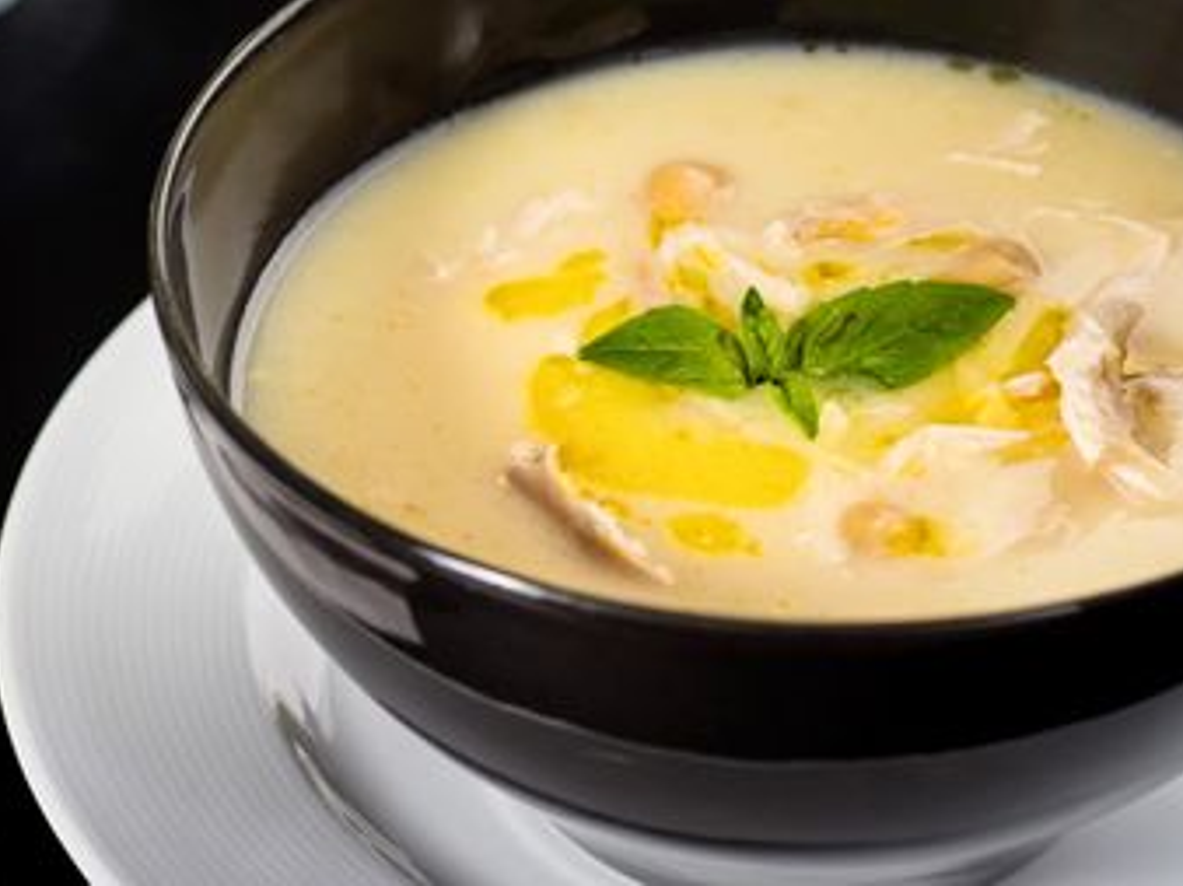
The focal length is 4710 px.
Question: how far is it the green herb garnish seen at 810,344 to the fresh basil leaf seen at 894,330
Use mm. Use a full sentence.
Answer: A straight line from the green herb garnish seen at 810,344 to the fresh basil leaf seen at 894,330 would be 11 millimeters long.

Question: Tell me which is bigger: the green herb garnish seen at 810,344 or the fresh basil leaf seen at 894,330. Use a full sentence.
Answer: When sizing up the green herb garnish seen at 810,344 and the fresh basil leaf seen at 894,330, the larger one is the green herb garnish.

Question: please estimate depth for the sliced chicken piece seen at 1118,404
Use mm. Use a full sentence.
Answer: From the lens, the sliced chicken piece seen at 1118,404 is about 578 millimeters away.

